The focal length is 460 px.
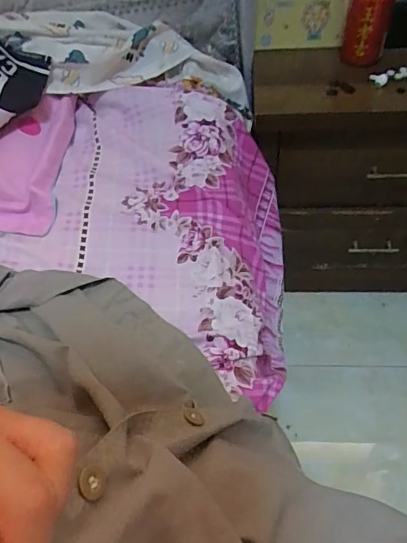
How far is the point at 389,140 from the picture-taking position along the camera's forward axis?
0.68 meters

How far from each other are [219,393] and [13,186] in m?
0.36

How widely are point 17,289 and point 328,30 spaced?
616 mm

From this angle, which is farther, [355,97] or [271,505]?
[355,97]

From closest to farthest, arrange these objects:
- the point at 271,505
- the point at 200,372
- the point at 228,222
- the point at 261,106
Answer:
the point at 271,505 < the point at 200,372 < the point at 228,222 < the point at 261,106

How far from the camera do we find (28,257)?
0.53m

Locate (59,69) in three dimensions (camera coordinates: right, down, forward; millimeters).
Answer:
(-202, -284, 644)

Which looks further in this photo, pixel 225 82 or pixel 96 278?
pixel 225 82

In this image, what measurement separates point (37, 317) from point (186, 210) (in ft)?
0.69

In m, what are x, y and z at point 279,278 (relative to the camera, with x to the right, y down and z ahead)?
(0.114, 0.010, 0.685)

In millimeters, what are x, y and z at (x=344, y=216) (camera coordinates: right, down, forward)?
(252, -99, 817)

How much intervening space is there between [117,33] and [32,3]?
145 millimetres

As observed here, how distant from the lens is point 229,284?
0.52 m

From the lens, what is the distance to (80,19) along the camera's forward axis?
0.71 meters

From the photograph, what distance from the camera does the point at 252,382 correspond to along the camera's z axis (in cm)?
45.4

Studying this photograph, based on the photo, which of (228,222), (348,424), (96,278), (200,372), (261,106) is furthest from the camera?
(348,424)

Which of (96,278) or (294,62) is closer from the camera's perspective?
(96,278)

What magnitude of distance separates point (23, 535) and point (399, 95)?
710 mm

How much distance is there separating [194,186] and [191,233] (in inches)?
2.59

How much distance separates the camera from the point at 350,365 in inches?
36.09

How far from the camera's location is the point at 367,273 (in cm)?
93.8

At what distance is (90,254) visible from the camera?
20.91 inches

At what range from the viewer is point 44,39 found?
0.66m
